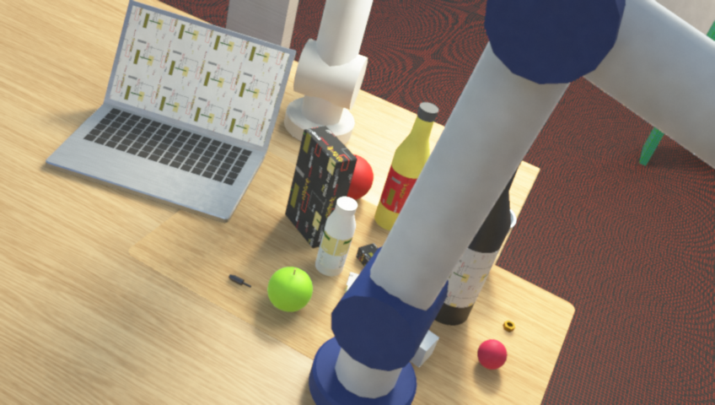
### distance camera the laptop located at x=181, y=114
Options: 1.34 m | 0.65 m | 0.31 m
1.34 m

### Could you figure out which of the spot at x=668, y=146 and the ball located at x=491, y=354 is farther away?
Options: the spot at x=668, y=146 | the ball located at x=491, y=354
the spot at x=668, y=146

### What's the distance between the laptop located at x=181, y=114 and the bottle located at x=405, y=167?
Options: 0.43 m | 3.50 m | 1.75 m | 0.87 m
0.43 m

